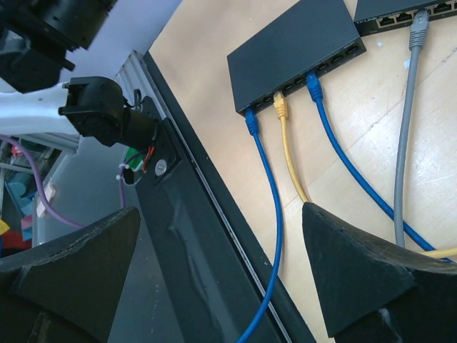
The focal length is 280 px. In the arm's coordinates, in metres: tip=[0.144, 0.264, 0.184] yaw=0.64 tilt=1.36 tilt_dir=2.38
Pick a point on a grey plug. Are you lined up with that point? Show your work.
Grey plug: pixel (419, 20)
Spot straight below the gripper: (332, 248)
Error right in the image ≈ 0.119 m
Error up in the image ≈ 0.178 m
Image right, in the arm's axes = (cos(yaw), sin(yaw)) = (cos(0.64), sin(0.64)) = (0.802, 0.597)
Image up, in the arm's axes = (-sin(yaw), cos(yaw)) = (-0.597, 0.802)
Move = error right * image right + error up * image up = 0.119 * (0.802, 0.597) + 0.178 * (-0.597, 0.802) = (-0.011, 0.214) m
Target = tip + move = (0.144, 0.264) + (-0.011, 0.214) = (0.133, 0.478) m
Distance to move = sqrt((-0.011)^2 + 0.214^2) = 0.214 m
Lined up (within 0.02 m)? 0.214 >= 0.02, so no
